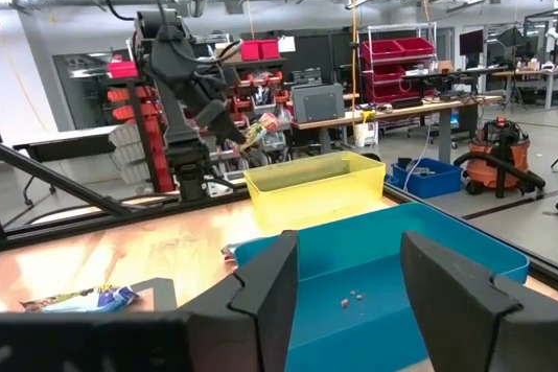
### Find the left/right offset of the blue tray located at <362, 336> relative to the tips of the gripper. A rough figure will do.
24mm right.

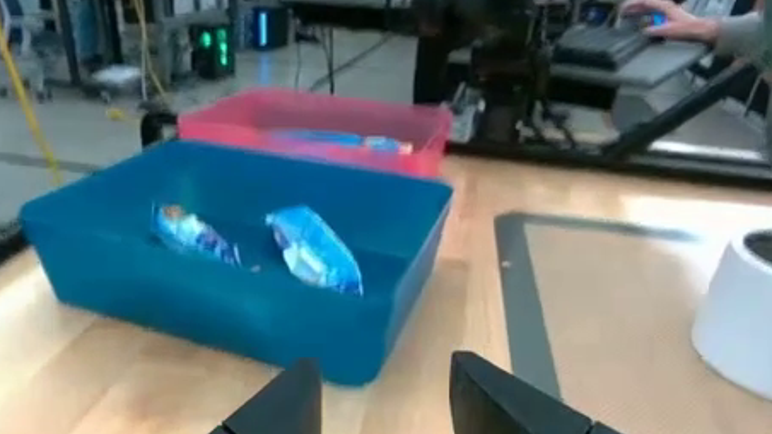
### Find the left/right offset of the blue tray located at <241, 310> relative to the tips of the gripper. A rough figure will do.
60mm left.

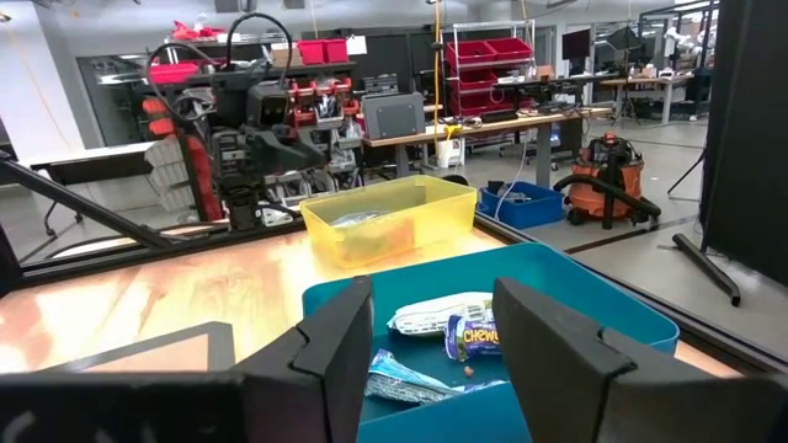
### Find the left/right offset of the blue tray located at <530, 262> relative to the tips of the gripper. A rough figure will do.
135mm right.

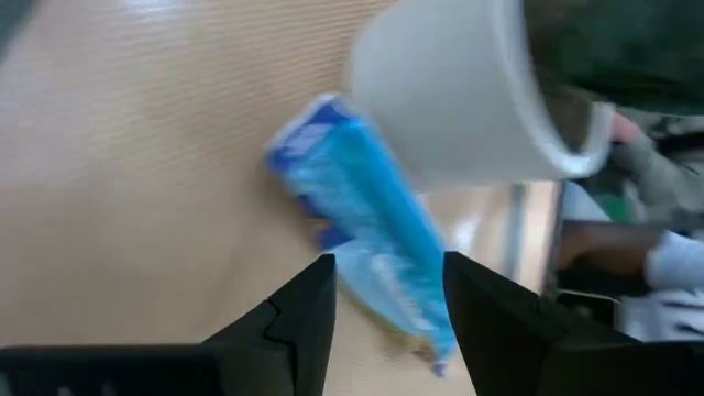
### Find the left/right offset of the blue wrapper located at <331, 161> relative to the tips of the gripper. A rough figure will do.
18mm left.

